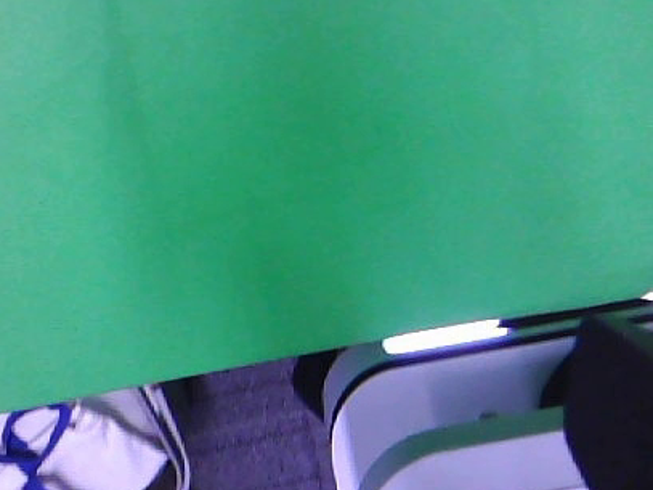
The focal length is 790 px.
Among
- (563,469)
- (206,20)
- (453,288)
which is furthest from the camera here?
(563,469)

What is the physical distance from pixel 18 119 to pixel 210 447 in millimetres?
818

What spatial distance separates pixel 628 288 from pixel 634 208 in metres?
0.031

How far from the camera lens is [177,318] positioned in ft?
1.009

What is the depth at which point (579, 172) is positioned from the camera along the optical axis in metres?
0.312

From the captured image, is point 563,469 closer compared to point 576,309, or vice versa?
point 576,309

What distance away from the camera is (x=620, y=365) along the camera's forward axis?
11.3 cm

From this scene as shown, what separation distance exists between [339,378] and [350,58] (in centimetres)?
44.3

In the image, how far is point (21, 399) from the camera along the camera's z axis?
307 mm

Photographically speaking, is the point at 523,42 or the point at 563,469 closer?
the point at 523,42

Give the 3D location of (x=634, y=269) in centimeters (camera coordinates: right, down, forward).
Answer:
(11.6, 0.8, 31.9)

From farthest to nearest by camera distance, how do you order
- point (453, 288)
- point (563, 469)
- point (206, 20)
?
point (563, 469), point (453, 288), point (206, 20)

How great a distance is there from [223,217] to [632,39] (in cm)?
16.8

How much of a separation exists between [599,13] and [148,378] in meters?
0.220

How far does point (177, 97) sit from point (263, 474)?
0.848 metres

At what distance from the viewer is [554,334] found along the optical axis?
691 millimetres

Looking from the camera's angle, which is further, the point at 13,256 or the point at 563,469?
the point at 563,469

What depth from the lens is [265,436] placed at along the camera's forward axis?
3.454 feet

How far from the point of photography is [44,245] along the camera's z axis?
299mm

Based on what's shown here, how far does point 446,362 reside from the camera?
67.5cm

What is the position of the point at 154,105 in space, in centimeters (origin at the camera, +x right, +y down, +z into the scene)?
(-6.5, -5.3, 29.5)

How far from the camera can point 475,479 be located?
51.1 centimetres

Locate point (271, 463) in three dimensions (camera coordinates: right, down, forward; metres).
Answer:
(-0.073, 0.282, 1.063)
